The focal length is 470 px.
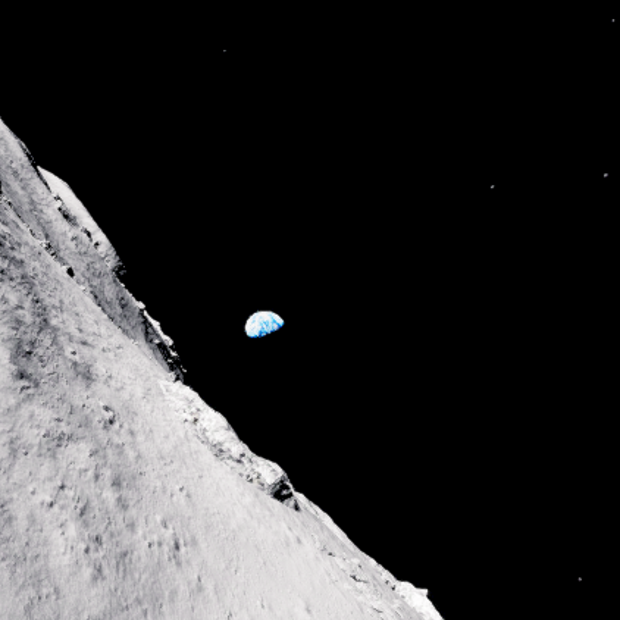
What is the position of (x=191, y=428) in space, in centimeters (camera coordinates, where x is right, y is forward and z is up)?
(-928, 3489, -923)

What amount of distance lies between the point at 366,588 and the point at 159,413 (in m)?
18.4

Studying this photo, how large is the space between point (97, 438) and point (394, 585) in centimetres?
3506

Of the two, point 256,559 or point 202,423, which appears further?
point 202,423

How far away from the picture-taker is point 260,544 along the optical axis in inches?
1001

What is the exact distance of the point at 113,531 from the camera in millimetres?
15274

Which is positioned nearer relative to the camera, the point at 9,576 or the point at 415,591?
the point at 9,576

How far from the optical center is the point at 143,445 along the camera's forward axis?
2398cm

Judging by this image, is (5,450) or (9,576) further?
(5,450)

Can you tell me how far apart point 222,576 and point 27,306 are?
1719 centimetres

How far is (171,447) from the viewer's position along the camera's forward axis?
2798cm

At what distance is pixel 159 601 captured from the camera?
1431 cm

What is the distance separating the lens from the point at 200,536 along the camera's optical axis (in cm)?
2076

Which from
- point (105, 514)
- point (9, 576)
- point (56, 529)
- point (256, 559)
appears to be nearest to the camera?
point (9, 576)

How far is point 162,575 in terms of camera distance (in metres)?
15.7

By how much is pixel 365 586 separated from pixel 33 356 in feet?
82.6

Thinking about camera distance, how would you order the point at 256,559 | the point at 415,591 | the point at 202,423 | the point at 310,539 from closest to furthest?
the point at 256,559
the point at 310,539
the point at 202,423
the point at 415,591

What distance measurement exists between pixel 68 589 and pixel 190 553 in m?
8.19

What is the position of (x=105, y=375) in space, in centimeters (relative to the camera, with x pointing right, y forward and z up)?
(-1303, 2818, -419)

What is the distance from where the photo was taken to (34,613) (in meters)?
9.57

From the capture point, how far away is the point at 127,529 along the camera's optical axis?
16069 millimetres

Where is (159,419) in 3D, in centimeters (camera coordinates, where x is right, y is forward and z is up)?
(-1053, 3104, -764)

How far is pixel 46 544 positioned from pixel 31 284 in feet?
70.1
